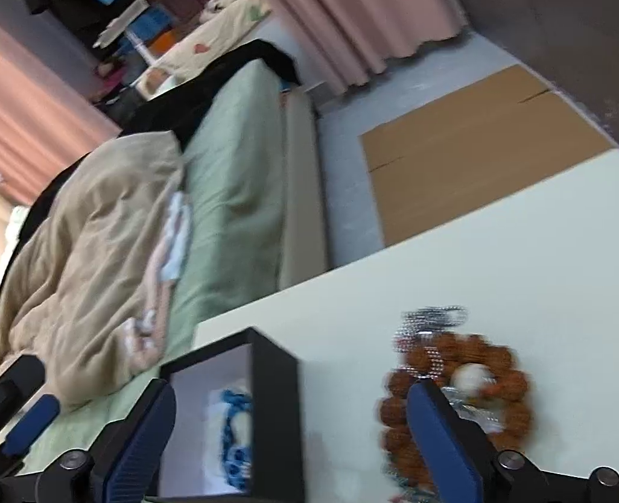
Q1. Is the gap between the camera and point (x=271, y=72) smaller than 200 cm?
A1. Yes.

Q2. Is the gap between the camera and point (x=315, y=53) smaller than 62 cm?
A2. No.

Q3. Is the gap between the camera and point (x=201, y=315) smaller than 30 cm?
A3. No.

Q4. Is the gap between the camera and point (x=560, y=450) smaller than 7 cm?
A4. No.

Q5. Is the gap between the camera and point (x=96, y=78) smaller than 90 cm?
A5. No.

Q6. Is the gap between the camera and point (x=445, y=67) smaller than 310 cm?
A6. Yes.

